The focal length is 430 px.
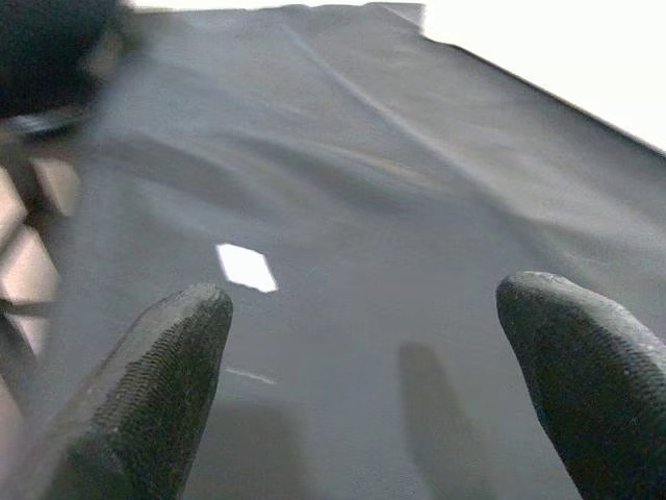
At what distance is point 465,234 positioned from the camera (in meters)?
0.21

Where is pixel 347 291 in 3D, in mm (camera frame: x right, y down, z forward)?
(4, 19, 176)

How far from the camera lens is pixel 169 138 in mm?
252

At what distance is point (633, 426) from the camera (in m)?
0.06

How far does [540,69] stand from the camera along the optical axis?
335 mm

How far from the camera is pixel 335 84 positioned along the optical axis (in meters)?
0.33

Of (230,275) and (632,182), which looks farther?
(632,182)

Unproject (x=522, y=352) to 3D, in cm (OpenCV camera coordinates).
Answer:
(4.0, 2.3, 9.0)

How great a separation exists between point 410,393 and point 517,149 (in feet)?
0.62

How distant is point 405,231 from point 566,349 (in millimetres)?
134

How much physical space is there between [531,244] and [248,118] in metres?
0.19

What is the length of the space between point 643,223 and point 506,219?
0.233 ft

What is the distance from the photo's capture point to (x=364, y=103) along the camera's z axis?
1.009 feet

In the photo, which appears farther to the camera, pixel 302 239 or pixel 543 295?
pixel 302 239

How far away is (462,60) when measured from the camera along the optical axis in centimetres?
38.4

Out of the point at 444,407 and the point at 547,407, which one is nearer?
the point at 547,407

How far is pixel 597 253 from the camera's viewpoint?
0.643 feet
